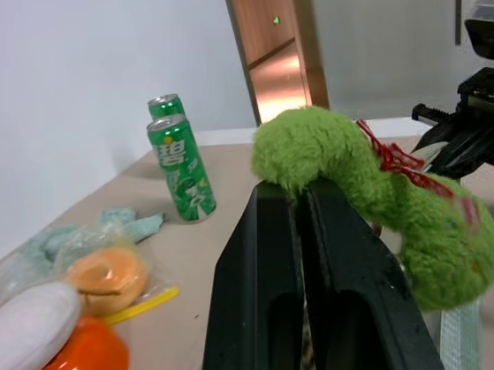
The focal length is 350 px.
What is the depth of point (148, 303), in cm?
36.4
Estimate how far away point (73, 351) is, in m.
0.270
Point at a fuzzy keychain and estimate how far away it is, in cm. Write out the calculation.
Pixel: (366, 186)
Edge pixels: (277, 115), (490, 286)
Apparent span = sqrt((490 - 277)^2 + (286 - 115)^2) = 273 px
True span: about 7.8 cm
Distance from the camera = focal length * true span / apparent span = 350 * 7.8 / 273 = 10.0 cm
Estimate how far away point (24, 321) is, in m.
0.254
